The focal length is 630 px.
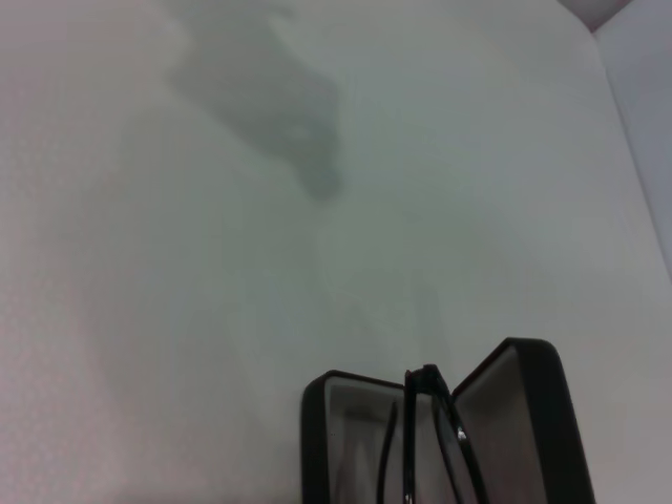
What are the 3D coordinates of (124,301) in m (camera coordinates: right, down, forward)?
(-0.076, 0.017, 0.222)

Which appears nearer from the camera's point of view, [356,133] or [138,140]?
[138,140]

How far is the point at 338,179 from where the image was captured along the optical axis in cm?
32.6

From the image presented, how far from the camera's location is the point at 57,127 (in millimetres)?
235

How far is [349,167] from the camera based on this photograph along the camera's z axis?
33.6 cm

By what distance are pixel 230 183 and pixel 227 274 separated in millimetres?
46

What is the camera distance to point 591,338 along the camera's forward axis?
423 millimetres

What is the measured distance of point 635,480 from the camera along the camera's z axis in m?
0.384

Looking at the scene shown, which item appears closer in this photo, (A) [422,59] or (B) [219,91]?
(B) [219,91]

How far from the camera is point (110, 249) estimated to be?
0.745 feet

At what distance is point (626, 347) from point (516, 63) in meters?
0.248

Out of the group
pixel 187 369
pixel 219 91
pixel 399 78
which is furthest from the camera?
pixel 399 78

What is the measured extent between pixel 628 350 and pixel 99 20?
1.269 ft

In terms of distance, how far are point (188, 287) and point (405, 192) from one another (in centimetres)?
15.8

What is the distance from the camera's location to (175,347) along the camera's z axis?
0.227m

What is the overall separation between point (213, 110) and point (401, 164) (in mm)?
122

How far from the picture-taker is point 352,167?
0.338m

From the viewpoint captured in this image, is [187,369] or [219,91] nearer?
[187,369]

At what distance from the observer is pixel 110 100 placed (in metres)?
0.257

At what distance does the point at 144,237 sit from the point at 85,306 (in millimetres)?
36

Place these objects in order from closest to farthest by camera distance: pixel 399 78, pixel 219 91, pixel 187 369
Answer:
1. pixel 187 369
2. pixel 219 91
3. pixel 399 78

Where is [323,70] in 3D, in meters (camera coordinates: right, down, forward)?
(-0.011, -0.103, 0.361)

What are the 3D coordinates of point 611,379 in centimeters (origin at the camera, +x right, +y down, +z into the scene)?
(17.4, 8.2, 41.6)
